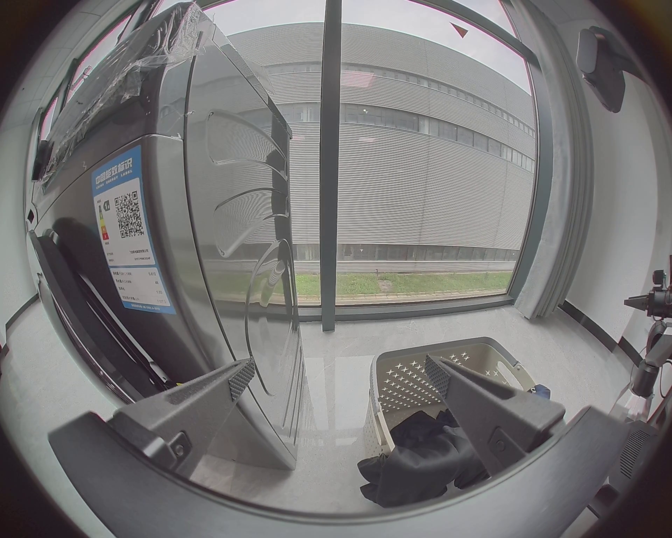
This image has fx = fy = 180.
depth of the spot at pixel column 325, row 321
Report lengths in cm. 90.9 centimeters
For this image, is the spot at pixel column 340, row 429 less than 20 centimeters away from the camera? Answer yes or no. no
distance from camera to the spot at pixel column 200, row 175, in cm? 10.6 centimeters
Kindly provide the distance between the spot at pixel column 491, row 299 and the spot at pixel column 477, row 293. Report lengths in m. 0.139 meters
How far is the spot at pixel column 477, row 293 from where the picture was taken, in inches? 44.6 inches
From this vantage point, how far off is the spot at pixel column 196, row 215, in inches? 4.3 inches
